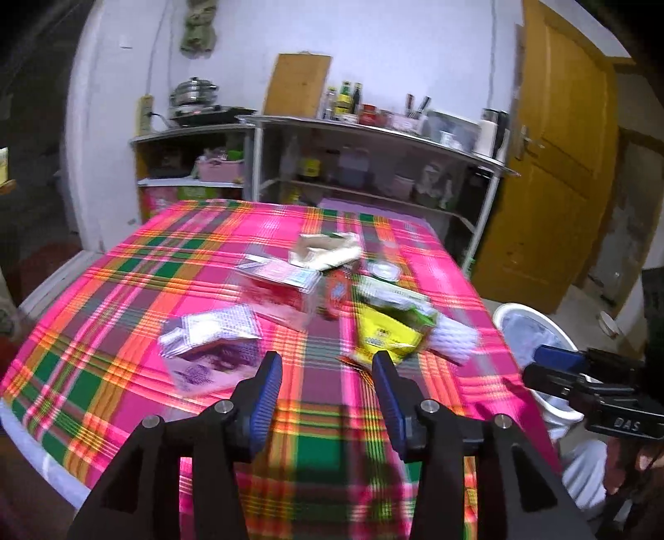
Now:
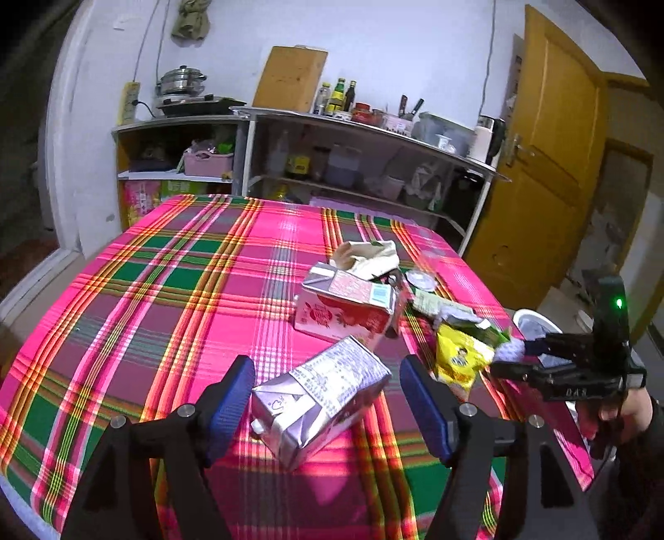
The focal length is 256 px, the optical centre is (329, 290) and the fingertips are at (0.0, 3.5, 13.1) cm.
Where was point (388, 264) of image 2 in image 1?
[347, 255]
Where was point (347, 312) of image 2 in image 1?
[274, 292]
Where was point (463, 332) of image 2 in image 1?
[386, 314]
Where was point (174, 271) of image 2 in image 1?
[163, 264]
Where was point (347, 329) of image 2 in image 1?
[278, 307]
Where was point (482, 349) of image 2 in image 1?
[404, 331]
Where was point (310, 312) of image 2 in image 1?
[248, 293]
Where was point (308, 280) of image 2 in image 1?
[242, 265]
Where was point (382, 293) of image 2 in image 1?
[304, 275]
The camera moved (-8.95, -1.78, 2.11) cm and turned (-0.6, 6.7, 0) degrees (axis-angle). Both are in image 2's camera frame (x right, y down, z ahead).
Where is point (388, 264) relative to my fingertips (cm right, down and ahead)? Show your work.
In image 1: (347, 255)
Lens distortion: small
With the camera's turn undone = (347, 255) rotated by (0.6, -6.7, 0) degrees = (317, 252)
Parallax in x = 317 - 388 = -71 px
Pixels from centre = 317 - 329 = -12 px
Depth = (focal length * move right - pixels from centre * move ahead) / parallax = (256 * (-8.95) - (-12) * 2.11) / (-71) = (-2291.2 - (-25.32)) / (-71) = -2265.88 / (-71) = 31.9 cm
Right of the camera ≈ 7.6 cm
Down from the camera ≈ -3.3 cm
Offset = (right, down, depth) - fingertips = (7.6, -3.3, 31.9) - (0.0, 3.5, 13.1) = (7.6, -6.8, 18.8) cm
Between the fingers? no
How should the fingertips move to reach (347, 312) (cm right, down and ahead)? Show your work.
In image 1: (274, 292)
Lens distortion: small
With the camera's turn undone = (274, 292) rotated by (0.6, -6.7, 0) degrees = (242, 289)
Parallax in x = 242 - 347 = -105 px
Pixels from centre = 242 - 329 = -87 px
Depth = (focal length * move right - pixels from centre * move ahead) / parallax = (256 * (-8.95) - (-87) * 2.11) / (-105) = (-2291.2 - (-183.57)) / (-105) = -2107.63 / (-105) = 20.1 cm
Right of the camera = (x - centre x) * depth / focal length = (347 - 329) * 20.1 / 256 = 1.4 cm
Down from the camera = (y - centre y) * depth / focal length = (312 - 290) * 20.1 / 256 = 1.7 cm
Offset = (right, down, depth) - fingertips = (1.4, 1.7, 20.1) - (0.0, 3.5, 13.1) = (1.4, -1.8, 7.0) cm
Between the fingers? no
